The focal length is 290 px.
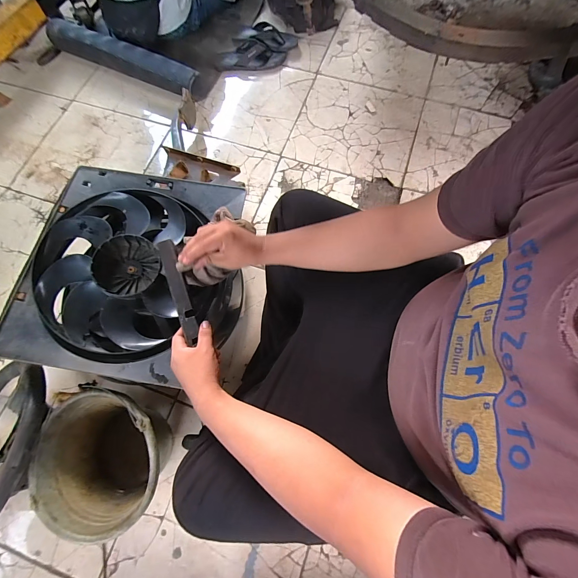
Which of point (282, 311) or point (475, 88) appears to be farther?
point (475, 88)

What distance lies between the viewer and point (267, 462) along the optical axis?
37.1cm

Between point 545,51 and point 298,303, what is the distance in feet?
2.764

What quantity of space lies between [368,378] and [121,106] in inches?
46.70

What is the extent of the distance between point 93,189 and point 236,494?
691 mm

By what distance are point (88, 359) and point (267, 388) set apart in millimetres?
357

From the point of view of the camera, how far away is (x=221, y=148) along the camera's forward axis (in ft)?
3.152

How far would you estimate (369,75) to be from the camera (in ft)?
3.405

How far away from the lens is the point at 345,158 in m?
0.946

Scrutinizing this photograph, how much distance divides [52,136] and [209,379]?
1044 mm

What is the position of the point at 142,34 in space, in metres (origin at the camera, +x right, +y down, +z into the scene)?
(-0.520, -0.897, 1.032)

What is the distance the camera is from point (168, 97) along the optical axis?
100.7 cm

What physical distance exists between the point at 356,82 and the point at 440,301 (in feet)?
3.234

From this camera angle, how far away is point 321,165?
94.1cm

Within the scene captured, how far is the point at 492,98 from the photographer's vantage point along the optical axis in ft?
3.143

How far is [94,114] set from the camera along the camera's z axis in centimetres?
96.2

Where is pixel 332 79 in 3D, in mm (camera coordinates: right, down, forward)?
(151, -734, 1042)

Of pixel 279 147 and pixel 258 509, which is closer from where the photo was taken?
pixel 258 509

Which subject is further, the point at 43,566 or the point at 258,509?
the point at 43,566

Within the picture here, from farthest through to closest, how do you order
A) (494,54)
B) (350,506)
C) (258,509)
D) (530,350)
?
1. (494,54)
2. (258,509)
3. (350,506)
4. (530,350)

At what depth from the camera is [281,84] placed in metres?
1.036

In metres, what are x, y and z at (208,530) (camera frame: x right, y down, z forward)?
(-0.119, 0.355, 0.413)

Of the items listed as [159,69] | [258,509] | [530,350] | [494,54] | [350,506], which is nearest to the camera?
[530,350]
